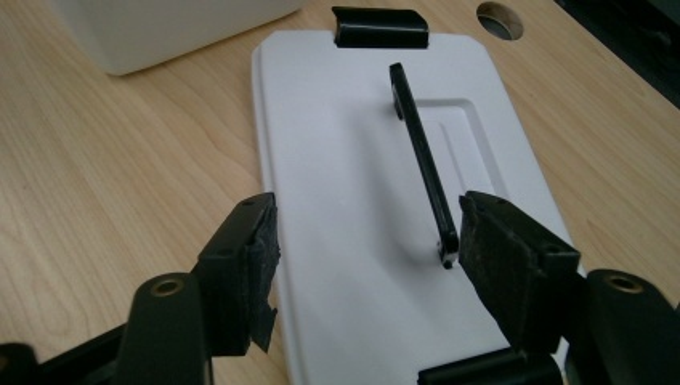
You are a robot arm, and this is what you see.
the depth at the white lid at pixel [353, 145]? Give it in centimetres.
The depth is 20.5 cm.
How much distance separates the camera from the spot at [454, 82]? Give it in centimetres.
It's about 24.3 cm away.
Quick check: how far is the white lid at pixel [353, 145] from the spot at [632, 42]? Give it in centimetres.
Looks like 190.8 cm.
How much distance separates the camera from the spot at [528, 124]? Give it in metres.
Somewhere near 0.283 m.
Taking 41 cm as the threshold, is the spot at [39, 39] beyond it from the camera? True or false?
false
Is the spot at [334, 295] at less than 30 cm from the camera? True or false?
true
